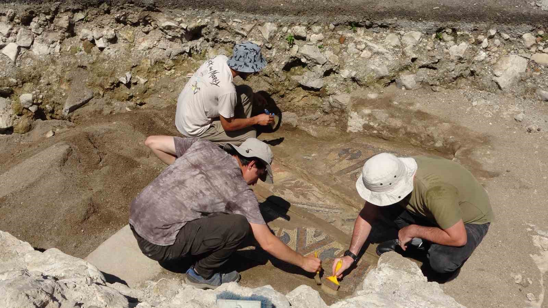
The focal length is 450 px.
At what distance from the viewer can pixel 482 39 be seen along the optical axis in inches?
182

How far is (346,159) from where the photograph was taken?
4.36 metres

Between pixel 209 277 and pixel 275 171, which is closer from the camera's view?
pixel 209 277

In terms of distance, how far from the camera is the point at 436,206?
2551 mm

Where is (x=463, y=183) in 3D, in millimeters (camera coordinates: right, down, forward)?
(1142, 180, 2691)

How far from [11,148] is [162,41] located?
2.00m

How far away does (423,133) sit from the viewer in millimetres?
4328

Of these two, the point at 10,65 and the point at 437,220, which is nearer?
the point at 437,220

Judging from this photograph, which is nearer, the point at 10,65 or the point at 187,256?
the point at 187,256

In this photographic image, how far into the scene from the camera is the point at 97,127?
479 centimetres

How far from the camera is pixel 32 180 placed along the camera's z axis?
3.82m

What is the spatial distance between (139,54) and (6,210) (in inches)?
93.1

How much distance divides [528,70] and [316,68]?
7.04 ft

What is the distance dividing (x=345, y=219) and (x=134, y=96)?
2.97m

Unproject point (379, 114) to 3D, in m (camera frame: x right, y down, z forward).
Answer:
(1.08, -0.41, 4.60)

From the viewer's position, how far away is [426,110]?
14.9 feet

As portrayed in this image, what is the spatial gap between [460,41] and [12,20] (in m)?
4.85

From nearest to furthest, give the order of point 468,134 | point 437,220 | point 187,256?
point 437,220
point 187,256
point 468,134

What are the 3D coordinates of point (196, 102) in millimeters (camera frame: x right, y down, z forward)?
(-653, -433, 3785)

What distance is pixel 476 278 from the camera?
110 inches

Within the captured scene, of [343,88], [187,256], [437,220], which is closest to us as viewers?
[437,220]

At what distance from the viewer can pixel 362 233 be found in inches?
115

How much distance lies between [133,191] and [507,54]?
3.92m
